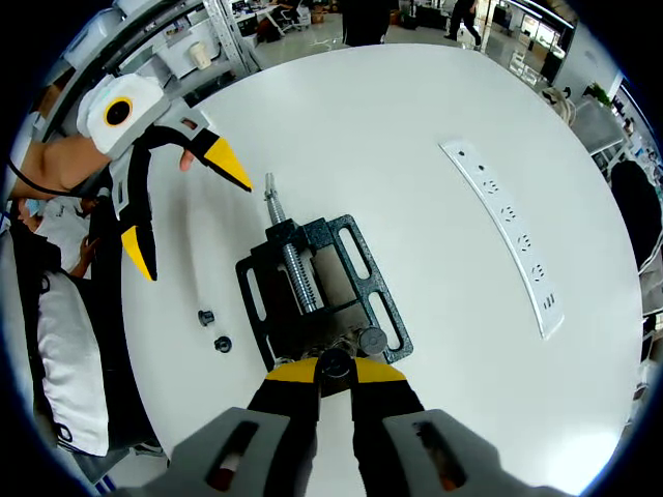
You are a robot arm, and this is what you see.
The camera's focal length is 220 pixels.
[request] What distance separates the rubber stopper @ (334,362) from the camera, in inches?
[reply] Looks like 4.8 inches.
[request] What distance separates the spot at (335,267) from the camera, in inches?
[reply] Looks like 7.5 inches.
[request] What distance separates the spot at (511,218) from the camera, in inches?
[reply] Looks like 8.2 inches.
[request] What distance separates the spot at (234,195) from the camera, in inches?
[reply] Looks like 10.3 inches.
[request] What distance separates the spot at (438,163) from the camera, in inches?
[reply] Looks like 9.6 inches.
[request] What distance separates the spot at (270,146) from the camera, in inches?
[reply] Looks like 11.1 inches.
